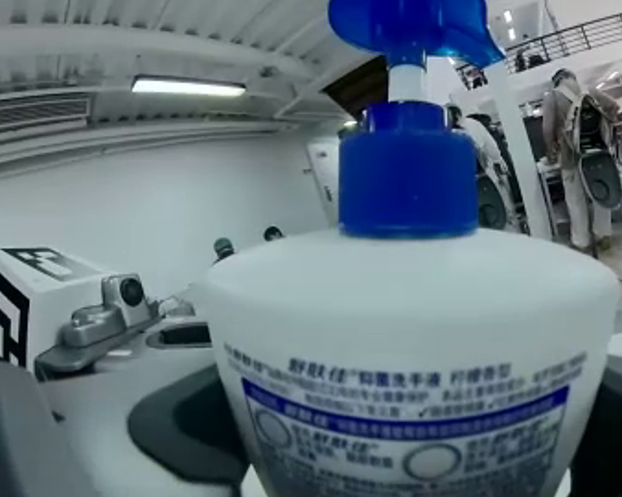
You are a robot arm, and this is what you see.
the surface at <549, 131> vs the surface at <190, 107> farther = The surface at <190, 107>
the surface at <523, 52> distance to camera = 5.10 meters
farthest of the surface at <278, 199> and the surface at <173, 188> = The surface at <278, 199>
nearest pick (the surface at <177, 203>, the surface at <225, 35>) = The surface at <225, 35>
measured distance the surface at <549, 131> to the surface at <173, 188> = 4.25 meters
real distance the surface at <523, 52> to the surface at <225, 35> = 8.02 meters
